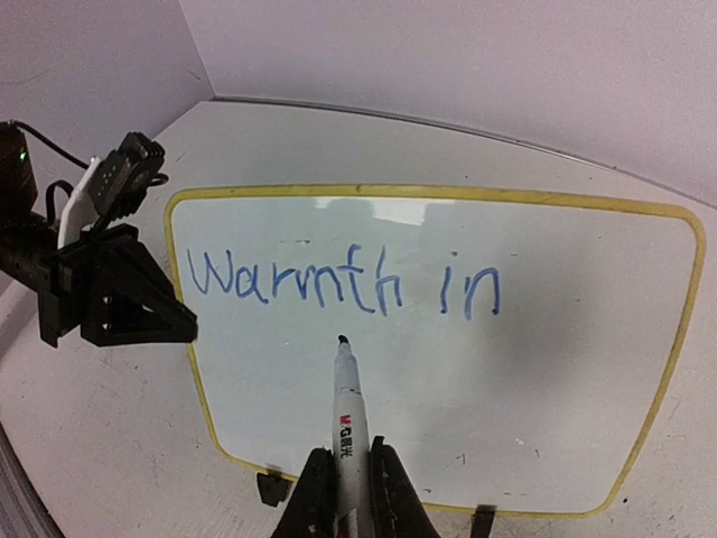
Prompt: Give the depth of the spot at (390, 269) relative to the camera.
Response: 18.4 cm or so.

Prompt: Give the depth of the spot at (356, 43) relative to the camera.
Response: 55.5 cm or so.

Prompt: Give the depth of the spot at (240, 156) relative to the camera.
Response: 60.2 cm or so.

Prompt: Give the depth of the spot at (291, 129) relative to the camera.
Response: 62.1 cm or so.

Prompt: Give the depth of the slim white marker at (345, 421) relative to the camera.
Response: 10.2 cm or so.

